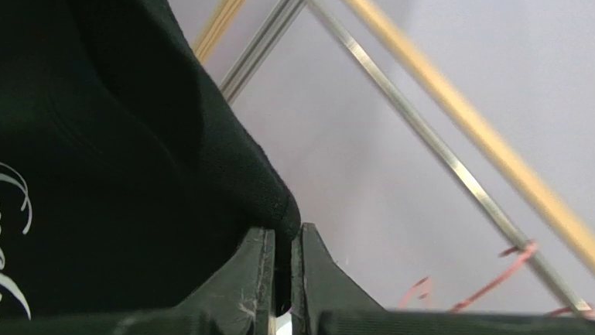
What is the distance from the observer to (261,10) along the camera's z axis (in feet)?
3.090

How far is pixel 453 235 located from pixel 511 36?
0.288 meters

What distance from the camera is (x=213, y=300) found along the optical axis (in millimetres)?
86

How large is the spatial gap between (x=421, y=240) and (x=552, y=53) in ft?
1.018

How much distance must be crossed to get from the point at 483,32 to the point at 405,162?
8.55 inches

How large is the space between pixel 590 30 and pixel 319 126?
425 millimetres

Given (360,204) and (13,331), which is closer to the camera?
(13,331)

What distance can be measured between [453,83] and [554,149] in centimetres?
17.2

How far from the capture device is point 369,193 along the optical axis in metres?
0.804

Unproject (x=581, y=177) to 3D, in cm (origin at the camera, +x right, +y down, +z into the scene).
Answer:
(35.6, 1.3, 62.7)

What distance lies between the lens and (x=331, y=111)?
0.866 m

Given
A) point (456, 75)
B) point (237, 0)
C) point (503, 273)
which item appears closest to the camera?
point (237, 0)

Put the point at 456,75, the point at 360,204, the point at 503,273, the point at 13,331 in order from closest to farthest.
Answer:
the point at 13,331 → the point at 503,273 → the point at 456,75 → the point at 360,204

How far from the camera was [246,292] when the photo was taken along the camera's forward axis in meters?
0.089

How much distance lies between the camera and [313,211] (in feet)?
2.862

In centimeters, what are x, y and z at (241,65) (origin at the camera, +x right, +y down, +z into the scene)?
(-11.2, -20.1, 99.0)

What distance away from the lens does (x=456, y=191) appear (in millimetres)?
716

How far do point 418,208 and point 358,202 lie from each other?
0.106 m

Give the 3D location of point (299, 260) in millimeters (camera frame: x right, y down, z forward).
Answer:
(0, 20, 108)

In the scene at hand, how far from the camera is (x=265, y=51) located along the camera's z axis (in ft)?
3.205

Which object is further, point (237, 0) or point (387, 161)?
point (387, 161)

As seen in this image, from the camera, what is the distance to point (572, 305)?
1.114 feet

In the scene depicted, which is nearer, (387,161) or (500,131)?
(500,131)
